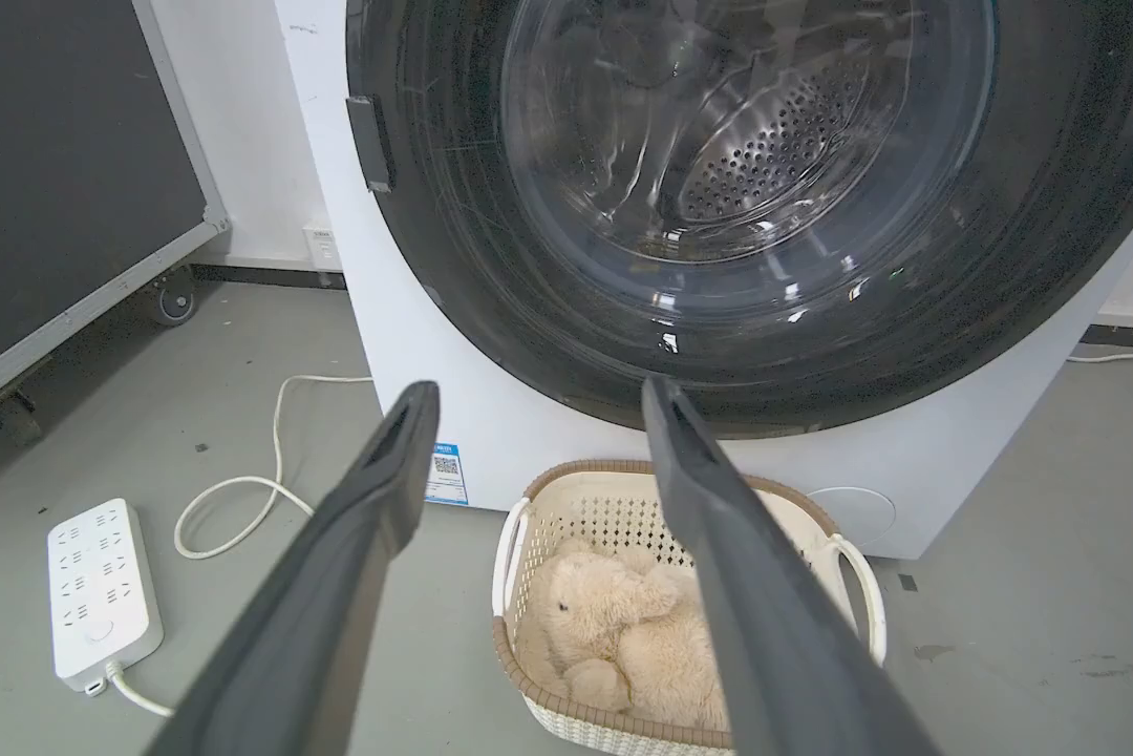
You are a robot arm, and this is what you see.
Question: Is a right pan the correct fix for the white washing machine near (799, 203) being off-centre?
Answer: yes

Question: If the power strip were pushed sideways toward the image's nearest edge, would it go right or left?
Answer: left

